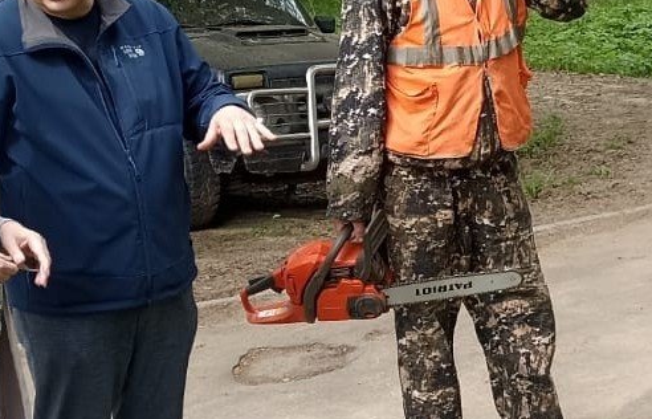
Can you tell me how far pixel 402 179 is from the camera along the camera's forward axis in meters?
4.79

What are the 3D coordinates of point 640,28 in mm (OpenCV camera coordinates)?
(4068, -2347, 18963)

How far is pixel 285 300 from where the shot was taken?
16.1 ft

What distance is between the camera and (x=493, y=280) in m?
4.84

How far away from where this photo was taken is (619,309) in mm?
7483

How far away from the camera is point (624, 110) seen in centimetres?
1374

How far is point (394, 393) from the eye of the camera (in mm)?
6474

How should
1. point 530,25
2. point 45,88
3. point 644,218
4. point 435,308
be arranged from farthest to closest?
1. point 530,25
2. point 644,218
3. point 435,308
4. point 45,88

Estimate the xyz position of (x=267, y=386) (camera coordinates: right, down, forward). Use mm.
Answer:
(-265, 801, 6726)

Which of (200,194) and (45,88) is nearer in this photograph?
(45,88)

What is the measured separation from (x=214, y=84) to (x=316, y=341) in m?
3.20

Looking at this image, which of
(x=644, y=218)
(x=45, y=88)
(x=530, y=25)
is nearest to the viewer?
(x=45, y=88)

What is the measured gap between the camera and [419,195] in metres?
4.79

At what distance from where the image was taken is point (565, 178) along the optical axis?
10889mm

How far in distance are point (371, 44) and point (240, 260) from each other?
4432 mm

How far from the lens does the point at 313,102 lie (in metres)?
9.70

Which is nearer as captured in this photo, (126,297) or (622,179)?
(126,297)

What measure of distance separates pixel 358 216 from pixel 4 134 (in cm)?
122

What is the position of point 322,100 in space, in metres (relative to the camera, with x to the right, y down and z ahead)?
(-0.02, -0.74, 10.08)

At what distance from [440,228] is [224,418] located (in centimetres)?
189

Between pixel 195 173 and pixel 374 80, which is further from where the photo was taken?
pixel 195 173

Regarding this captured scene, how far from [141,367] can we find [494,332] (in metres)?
1.30

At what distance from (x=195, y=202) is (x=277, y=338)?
7.51 feet
